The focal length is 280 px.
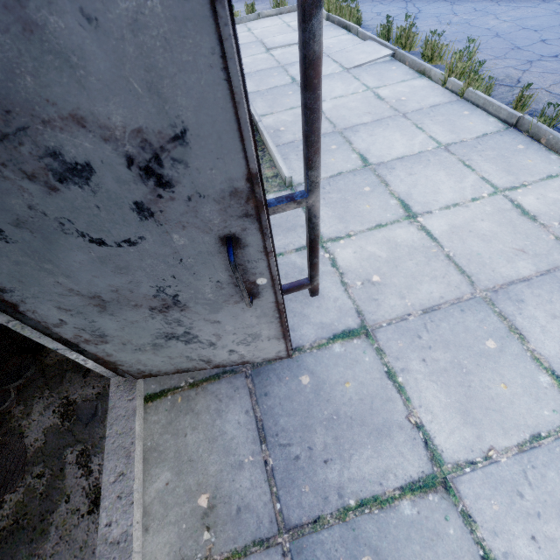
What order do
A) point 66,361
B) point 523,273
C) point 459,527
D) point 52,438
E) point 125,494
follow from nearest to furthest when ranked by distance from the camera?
point 459,527
point 125,494
point 52,438
point 66,361
point 523,273

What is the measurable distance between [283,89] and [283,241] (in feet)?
12.4

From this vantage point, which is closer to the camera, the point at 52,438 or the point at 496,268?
the point at 52,438

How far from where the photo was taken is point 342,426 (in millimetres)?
1854

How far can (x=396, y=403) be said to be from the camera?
1.90 metres

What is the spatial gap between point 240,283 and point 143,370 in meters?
1.32

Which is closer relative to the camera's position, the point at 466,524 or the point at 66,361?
the point at 466,524

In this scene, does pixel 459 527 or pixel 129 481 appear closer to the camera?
pixel 459 527

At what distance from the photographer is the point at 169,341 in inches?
64.8

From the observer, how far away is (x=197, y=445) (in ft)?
6.16

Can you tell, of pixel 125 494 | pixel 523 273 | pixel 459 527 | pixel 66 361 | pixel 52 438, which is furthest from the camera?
pixel 523 273

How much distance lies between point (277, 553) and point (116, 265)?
5.67 ft

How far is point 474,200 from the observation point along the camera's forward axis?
116 inches

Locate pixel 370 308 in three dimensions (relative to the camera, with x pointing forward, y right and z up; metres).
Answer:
(2.34, 0.76, -0.24)

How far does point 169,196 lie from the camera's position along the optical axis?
34.0 inches

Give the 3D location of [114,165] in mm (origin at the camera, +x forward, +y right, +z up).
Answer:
(768, -455, 313)

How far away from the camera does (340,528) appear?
61.6 inches

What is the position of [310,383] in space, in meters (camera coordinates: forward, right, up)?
(2.04, 0.22, -0.75)

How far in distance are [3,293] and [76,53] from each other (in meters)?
1.05

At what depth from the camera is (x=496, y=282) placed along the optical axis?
2359mm

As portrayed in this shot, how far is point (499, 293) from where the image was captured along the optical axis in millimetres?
2295

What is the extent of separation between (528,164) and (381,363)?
120 inches

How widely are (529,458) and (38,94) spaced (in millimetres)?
2696
